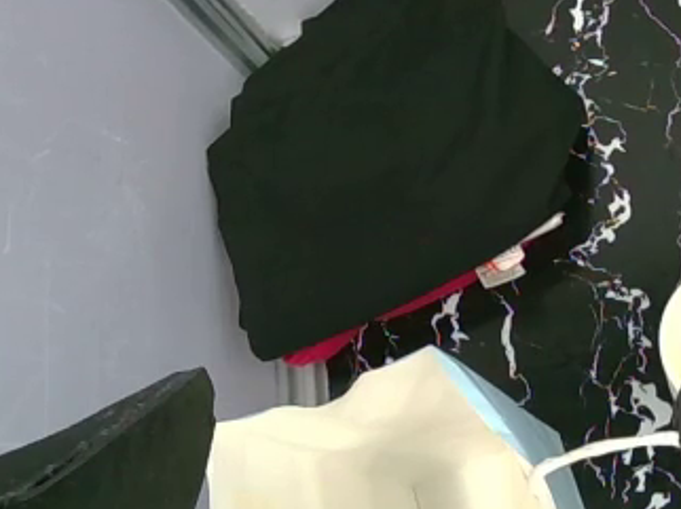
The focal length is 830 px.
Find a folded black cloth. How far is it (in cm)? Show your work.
Position in the image: (388, 153)
Edge pixels: (218, 221), (556, 76)
Size in the image = √((556 − 218)² + (221 − 76)²) = 368 px
True size ≈ 28.6 cm
Distance from the camera = focal length × true size / size in the image = 830 × 28.6 / 368 = 64.5 cm
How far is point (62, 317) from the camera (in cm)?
47.5
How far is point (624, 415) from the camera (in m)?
0.564
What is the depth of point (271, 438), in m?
0.381
